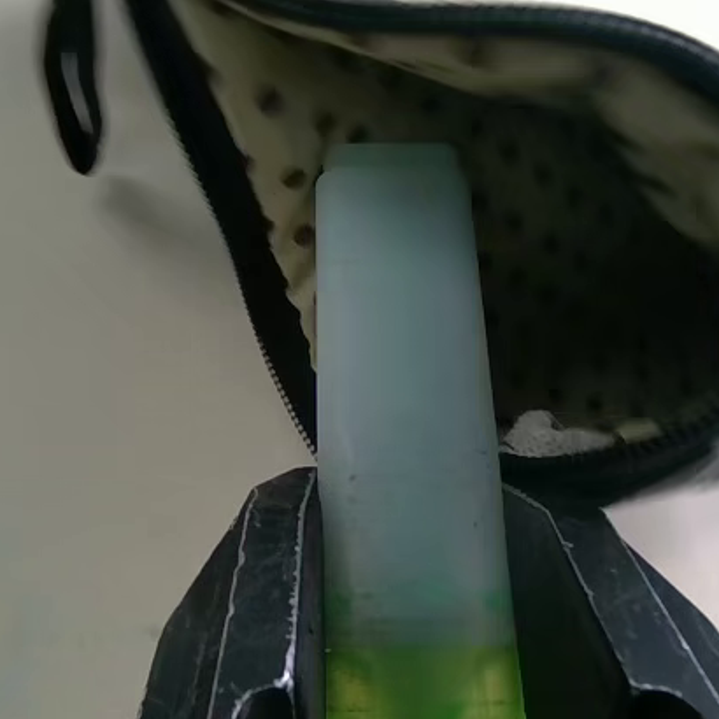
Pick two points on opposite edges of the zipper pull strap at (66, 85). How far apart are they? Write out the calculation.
Actual size ~ 1.1 cm
Endpoints: (47, 87), (96, 83)
Size in the image = sqrt((96 - 47)**2 + (87 - 83)**2) = 49 px
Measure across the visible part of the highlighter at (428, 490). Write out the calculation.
Actual size ~ 2.2 cm
Endpoints: (320, 493), (500, 489)
Size in the image = sqrt((500 - 320)**2 + (493 - 489)**2) = 180 px
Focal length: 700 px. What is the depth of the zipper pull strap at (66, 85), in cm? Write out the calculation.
Distance = focal length * actual size / size in the image = 700 * 1.1 / 49 = 15.7 cm
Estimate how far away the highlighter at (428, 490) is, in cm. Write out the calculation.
Distance = focal length * actual size / size in the image = 700 * 2.2 / 180 = 8.6 cm
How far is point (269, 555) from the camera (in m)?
0.07
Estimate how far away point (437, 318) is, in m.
0.09
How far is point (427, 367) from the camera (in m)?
0.09
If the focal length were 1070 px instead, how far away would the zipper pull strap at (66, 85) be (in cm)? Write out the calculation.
Distance = focal length * actual size / size in the image = 1070 * 1.1 / 49 = 24.0 cm
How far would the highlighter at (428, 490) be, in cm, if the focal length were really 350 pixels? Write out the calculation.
Distance = focal length * actual size / size in the image = 350 * 2.2 / 180 = 4.3 cm
